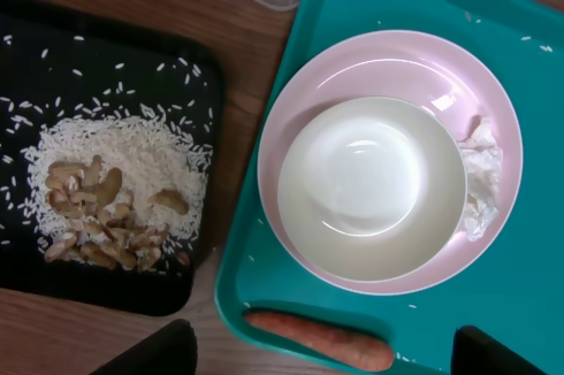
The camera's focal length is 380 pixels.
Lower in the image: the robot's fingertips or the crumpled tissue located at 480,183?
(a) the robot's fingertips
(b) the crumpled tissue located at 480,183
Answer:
(a) the robot's fingertips
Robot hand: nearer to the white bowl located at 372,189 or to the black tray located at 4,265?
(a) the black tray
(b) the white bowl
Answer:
(b) the white bowl
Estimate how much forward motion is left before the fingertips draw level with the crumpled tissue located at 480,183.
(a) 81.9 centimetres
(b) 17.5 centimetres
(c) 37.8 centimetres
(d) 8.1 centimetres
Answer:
(b) 17.5 centimetres
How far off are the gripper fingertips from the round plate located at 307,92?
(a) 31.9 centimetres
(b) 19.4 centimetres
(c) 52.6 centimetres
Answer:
(b) 19.4 centimetres
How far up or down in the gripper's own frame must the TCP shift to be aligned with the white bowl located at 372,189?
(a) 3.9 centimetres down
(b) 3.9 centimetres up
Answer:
(a) 3.9 centimetres down
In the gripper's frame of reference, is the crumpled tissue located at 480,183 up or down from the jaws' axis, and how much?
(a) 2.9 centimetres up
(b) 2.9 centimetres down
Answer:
(b) 2.9 centimetres down
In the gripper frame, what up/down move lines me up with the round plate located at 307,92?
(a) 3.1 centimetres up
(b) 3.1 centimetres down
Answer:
(a) 3.1 centimetres up
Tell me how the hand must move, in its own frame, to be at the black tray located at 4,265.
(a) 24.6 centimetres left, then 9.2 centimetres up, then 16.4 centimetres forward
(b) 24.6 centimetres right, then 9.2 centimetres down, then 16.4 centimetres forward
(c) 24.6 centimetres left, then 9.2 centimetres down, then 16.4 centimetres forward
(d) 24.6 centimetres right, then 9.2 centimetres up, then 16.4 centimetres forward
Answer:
(c) 24.6 centimetres left, then 9.2 centimetres down, then 16.4 centimetres forward
